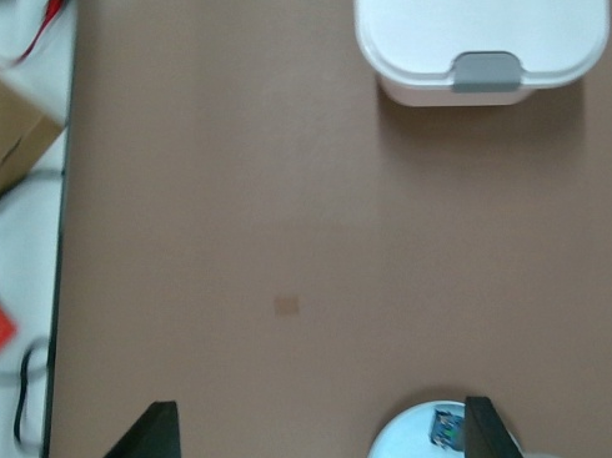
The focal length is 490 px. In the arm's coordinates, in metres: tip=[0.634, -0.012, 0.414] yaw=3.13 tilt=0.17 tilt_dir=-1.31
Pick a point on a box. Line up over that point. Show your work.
Box: at (482, 13)
Going straight down, the gripper lands at: (364, 303)
Error right in the image ≈ 0.124 m
Error up in the image ≈ 0.283 m
Image right, in the arm's axes = (cos(yaw), sin(yaw)) = (cos(3.13), sin(3.13)) = (-1.000, 0.012)
Image up, in the arm's axes = (-sin(yaw), cos(yaw)) = (-0.012, -1.000)
Move = error right × image right + error up × image up = 0.124 × (-1.000, 0.012) + 0.283 × (-0.012, -1.000) = (-0.127, -0.282) m
Target = tip + move = (0.634, -0.012) + (-0.127, -0.282) = (0.507, -0.294) m
Length of the move = √((-0.127)² + (-0.282)²) = 0.309 m
Already lined up (within 0.02 m)? 0.309 ≥ 0.02, so no
